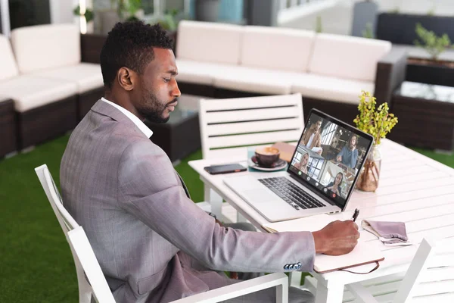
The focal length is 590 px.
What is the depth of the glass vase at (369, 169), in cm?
210.2
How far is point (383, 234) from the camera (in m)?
1.760
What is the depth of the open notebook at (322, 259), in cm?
160.6
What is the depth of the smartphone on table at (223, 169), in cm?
227.5
